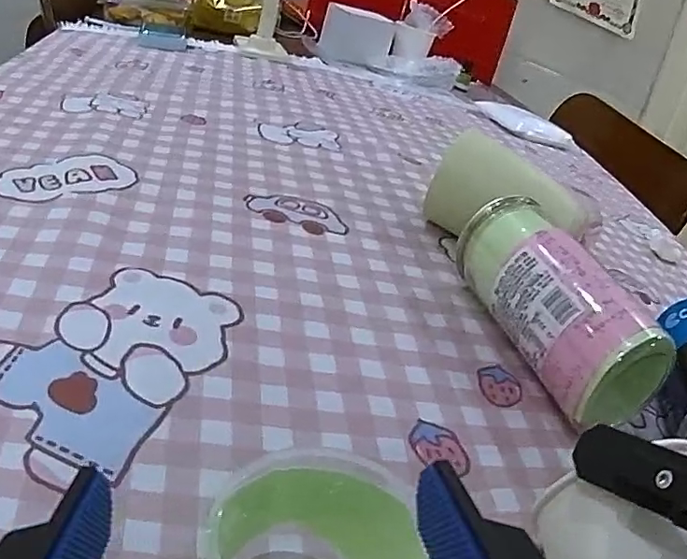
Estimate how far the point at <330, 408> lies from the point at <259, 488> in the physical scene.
8.8 cm
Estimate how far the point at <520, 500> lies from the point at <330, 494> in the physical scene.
10.5 cm
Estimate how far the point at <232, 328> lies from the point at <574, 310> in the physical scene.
16.3 cm
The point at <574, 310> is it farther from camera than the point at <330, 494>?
yes
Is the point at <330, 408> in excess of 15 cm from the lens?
yes
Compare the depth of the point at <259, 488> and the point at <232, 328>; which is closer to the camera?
the point at <259, 488>
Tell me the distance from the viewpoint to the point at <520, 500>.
22.4 cm
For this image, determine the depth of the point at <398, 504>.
15.3 cm
